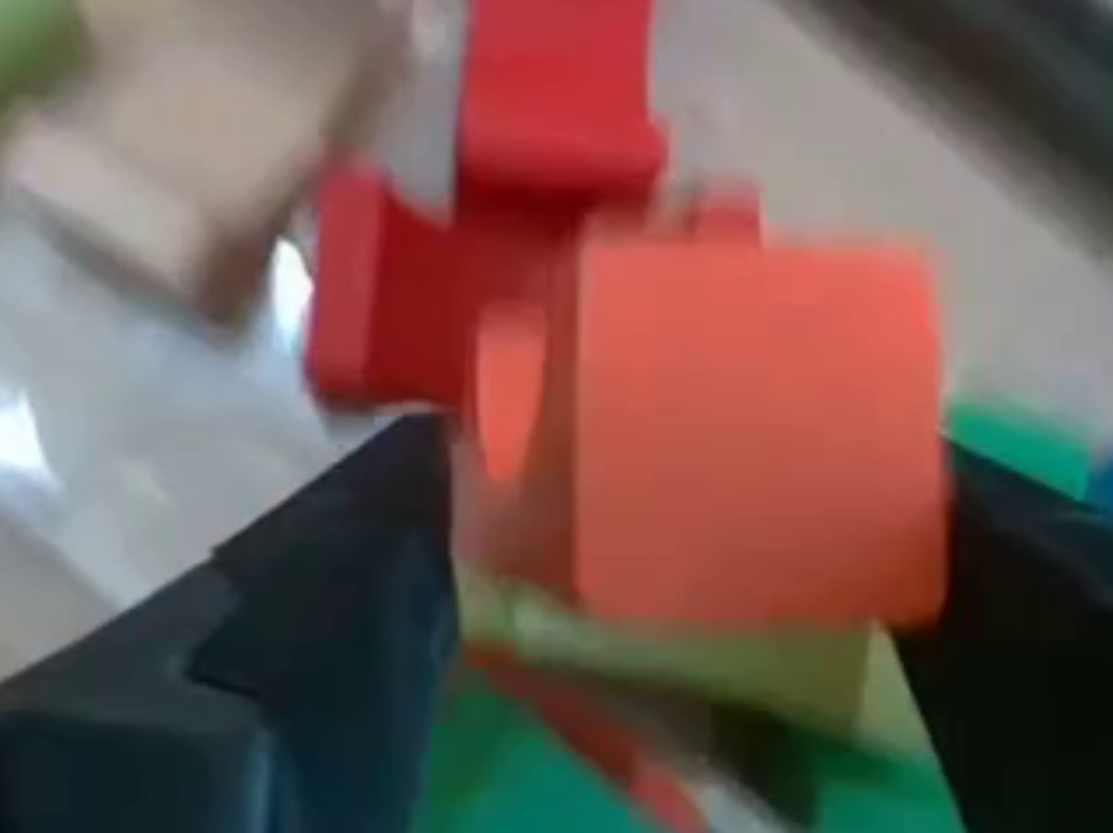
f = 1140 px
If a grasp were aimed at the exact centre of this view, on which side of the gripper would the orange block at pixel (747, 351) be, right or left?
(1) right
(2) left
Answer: (1) right
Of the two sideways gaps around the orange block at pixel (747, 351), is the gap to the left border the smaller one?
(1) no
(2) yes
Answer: (1) no
